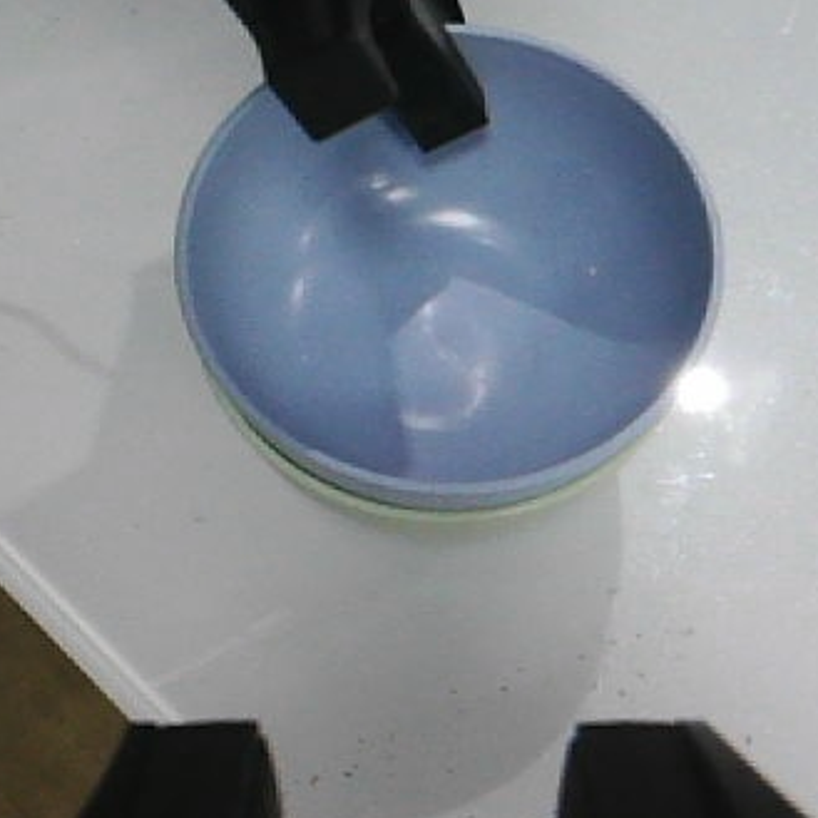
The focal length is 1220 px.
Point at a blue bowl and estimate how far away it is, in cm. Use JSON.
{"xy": [451, 326], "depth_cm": 38.2}
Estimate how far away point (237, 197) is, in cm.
33.8
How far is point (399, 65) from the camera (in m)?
0.320
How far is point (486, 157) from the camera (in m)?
0.359
